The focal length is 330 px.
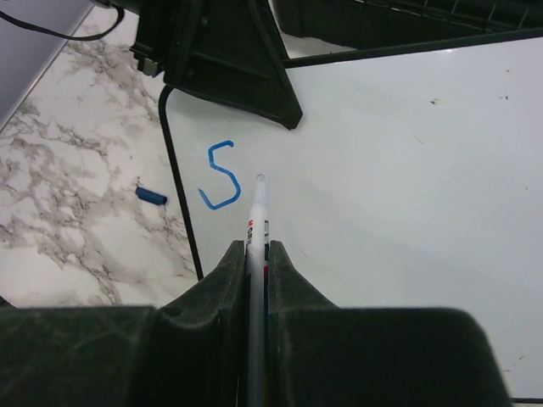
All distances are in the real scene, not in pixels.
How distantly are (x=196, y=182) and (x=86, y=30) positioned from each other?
44.6 centimetres

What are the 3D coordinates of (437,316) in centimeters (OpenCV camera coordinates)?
(1.7, 1.2, 3.5)

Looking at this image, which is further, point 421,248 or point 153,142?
point 153,142

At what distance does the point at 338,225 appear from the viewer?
0.247m

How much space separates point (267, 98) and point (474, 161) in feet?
0.466

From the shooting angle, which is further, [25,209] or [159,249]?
[25,209]

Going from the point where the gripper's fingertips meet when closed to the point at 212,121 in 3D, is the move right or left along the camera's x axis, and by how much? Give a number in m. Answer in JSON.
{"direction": "left", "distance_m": 0.036}

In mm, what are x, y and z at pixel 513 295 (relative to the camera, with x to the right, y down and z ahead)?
(183, 69, 251)

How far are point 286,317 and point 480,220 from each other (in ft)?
0.806

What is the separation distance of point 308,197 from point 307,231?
1.05 inches

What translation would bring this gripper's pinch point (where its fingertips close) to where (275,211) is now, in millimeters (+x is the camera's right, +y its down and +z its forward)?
(7, -15, 100)

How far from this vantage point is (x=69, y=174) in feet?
1.495

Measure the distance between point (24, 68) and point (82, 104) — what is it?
5.82 inches

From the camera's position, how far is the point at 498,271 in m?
0.245

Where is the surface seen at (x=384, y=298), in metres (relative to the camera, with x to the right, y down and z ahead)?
(0.089, 0.074, 0.266)

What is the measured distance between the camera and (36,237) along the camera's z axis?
17.27 inches

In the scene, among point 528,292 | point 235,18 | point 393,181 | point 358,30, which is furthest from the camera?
point 358,30

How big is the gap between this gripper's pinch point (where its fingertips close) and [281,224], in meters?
0.104

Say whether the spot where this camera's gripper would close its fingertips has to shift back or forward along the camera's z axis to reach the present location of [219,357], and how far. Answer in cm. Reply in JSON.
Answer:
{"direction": "back", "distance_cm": 9.7}

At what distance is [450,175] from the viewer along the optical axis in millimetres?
223

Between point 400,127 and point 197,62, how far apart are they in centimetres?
13.2

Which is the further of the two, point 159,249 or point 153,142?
point 153,142

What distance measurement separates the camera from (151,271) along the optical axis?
0.401m

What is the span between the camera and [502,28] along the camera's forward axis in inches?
11.38

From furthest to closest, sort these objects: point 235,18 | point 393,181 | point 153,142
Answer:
point 153,142 > point 393,181 > point 235,18

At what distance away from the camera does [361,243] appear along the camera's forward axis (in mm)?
249

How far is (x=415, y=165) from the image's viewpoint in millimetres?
223
